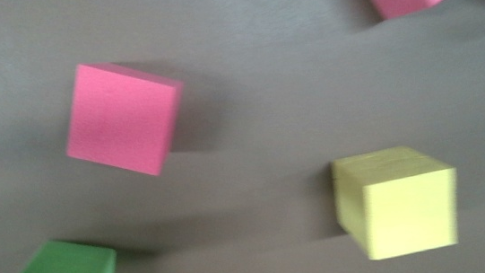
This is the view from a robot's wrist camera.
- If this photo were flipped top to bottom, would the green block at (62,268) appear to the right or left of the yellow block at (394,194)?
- left
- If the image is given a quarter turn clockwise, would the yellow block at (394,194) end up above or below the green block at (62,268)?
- below
